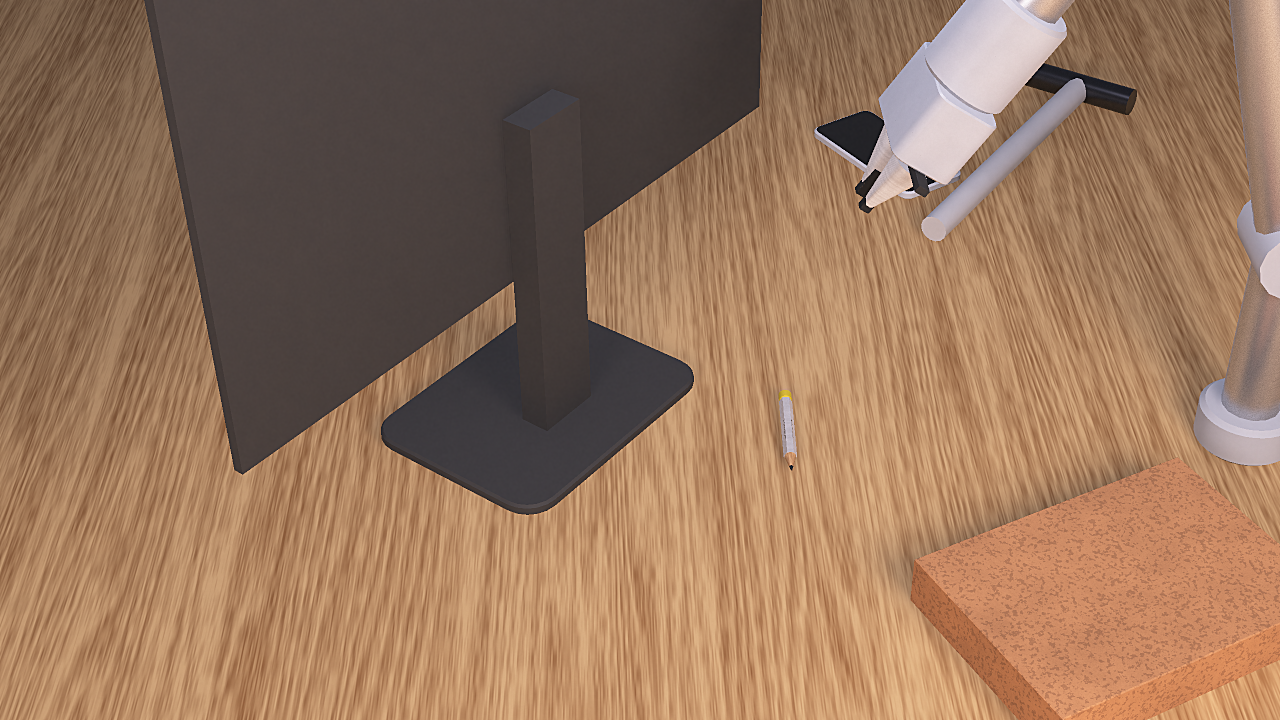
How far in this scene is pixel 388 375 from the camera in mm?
1532

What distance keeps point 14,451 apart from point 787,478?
0.60 metres

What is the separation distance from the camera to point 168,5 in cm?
102.3

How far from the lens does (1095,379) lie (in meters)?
1.51

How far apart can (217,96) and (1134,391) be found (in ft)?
2.59

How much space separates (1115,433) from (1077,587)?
0.751ft

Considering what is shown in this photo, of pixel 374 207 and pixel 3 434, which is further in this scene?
pixel 3 434

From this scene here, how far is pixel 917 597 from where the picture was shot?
130.3cm

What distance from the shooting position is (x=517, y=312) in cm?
140.3

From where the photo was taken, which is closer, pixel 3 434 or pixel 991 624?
pixel 991 624

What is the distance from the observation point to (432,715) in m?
1.24

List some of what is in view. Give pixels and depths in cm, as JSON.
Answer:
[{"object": "monitor", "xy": [435, 208], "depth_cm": 128.1}, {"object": "hammer", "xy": [1027, 139], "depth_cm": 177.4}]

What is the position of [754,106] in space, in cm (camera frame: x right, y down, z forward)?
(9.8, -21.7, 158.9)

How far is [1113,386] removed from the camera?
4.941 ft

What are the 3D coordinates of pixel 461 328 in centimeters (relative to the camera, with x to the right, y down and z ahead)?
(-15.2, -2.7, 158.2)

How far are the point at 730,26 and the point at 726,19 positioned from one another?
1.0 cm

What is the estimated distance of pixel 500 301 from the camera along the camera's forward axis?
1.61 meters

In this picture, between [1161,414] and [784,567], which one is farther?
[1161,414]
